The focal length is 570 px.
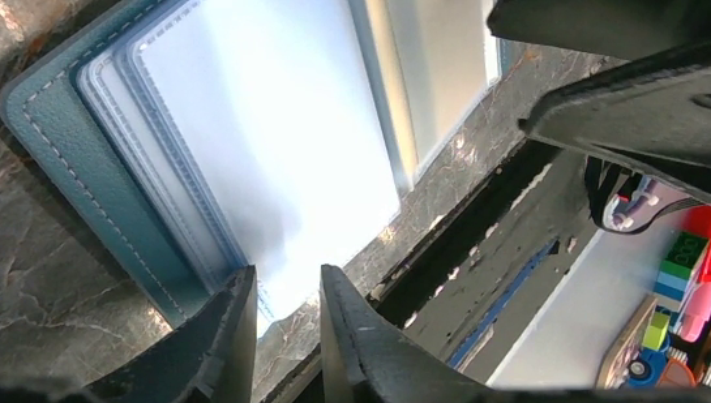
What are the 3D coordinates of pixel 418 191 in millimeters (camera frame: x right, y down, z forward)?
(23, -4, 216)

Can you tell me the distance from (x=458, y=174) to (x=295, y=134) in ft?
0.38

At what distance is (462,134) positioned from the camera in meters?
0.23

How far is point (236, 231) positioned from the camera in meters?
0.13

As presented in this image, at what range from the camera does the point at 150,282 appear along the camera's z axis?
4.92 inches

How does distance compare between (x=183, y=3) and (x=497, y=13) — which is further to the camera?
(x=497, y=13)

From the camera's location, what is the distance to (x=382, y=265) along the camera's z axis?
213 mm

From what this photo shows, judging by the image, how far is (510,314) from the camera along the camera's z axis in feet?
1.11

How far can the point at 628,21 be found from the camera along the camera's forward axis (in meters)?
0.18

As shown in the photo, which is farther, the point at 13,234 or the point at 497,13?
the point at 497,13

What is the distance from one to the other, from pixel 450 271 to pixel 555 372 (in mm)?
272

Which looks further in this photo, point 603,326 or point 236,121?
point 603,326

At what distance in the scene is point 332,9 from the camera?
0.13 meters

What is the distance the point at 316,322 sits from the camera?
19.2 cm

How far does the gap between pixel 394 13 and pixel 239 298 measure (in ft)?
0.29

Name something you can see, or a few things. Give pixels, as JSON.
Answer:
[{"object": "empty clear sleeves", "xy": [253, 115]}]

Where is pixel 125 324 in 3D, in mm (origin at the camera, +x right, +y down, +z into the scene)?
(-55, 29, 129)

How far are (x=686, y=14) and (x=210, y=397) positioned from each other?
0.18 metres
